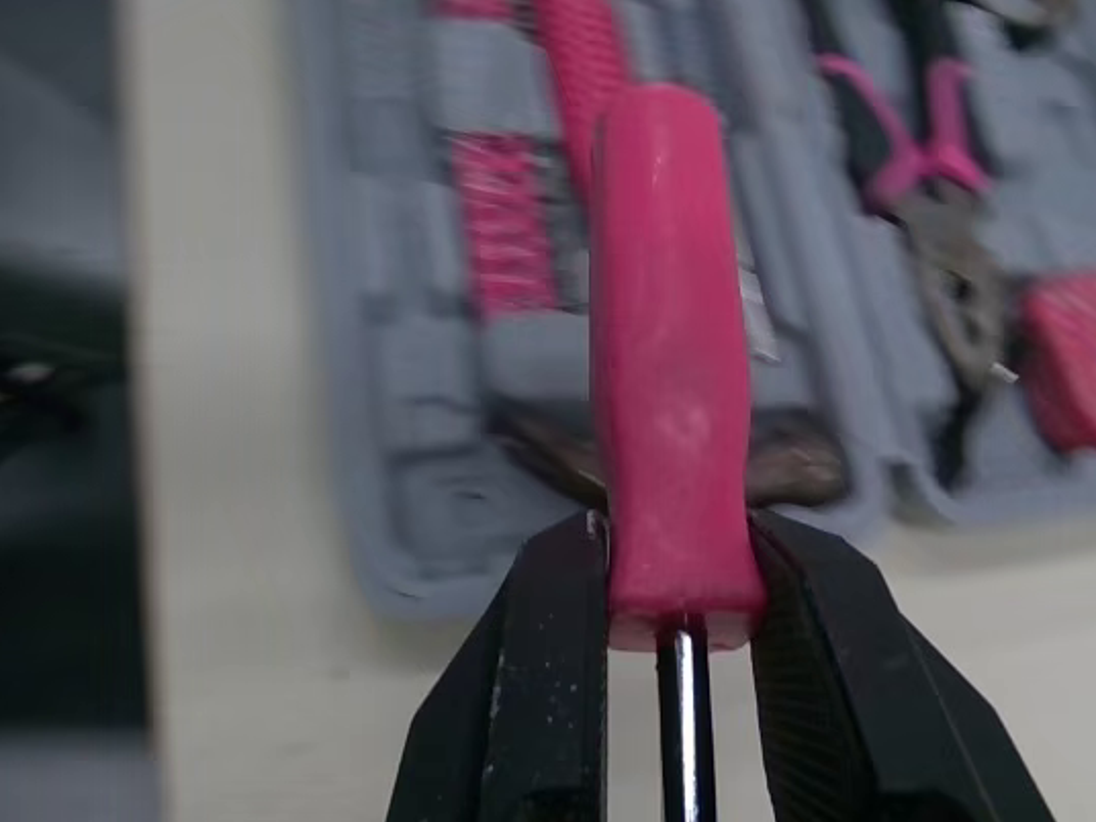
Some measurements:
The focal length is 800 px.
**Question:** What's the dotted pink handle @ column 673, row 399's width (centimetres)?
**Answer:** About 2.0 cm, judging by the image.

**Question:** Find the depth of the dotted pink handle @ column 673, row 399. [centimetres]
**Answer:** 9.6 cm.

